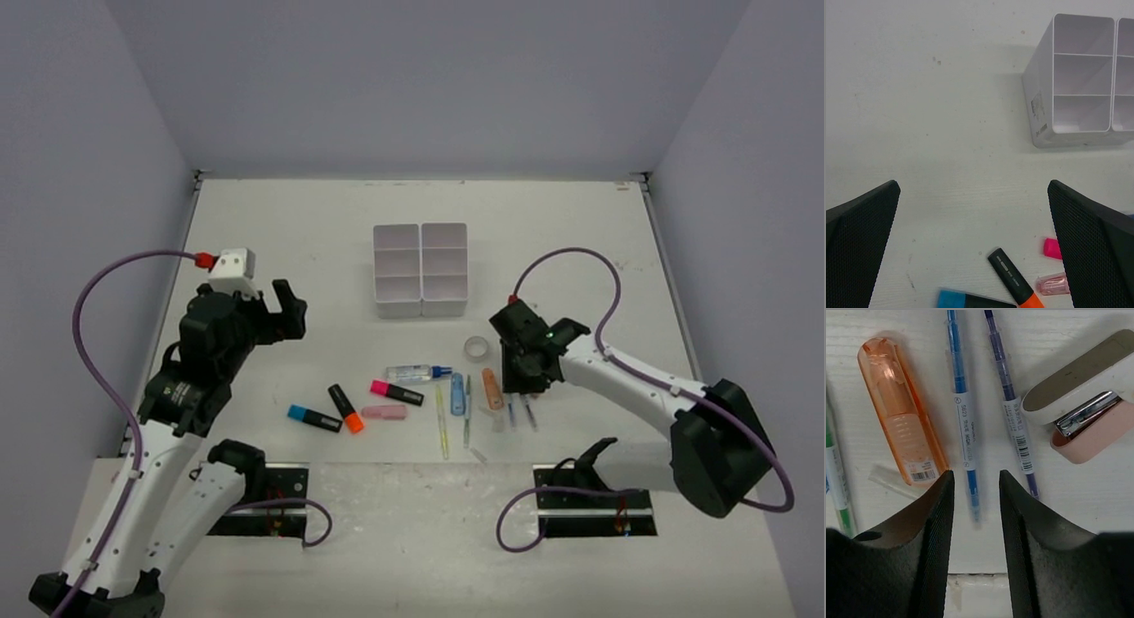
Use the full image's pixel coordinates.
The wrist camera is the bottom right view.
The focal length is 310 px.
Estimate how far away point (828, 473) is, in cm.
17.9
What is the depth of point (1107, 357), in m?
0.13
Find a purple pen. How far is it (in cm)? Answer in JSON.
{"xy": [1010, 399], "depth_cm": 15.4}
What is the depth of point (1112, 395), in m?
0.13
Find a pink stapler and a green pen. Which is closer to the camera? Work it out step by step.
Pink stapler: pixel (1107, 393), depth ≈ 13.3 cm
Green pen: pixel (827, 453), depth ≈ 17.2 cm
Comparison: 13.3 < 17.2
Closer: pink stapler
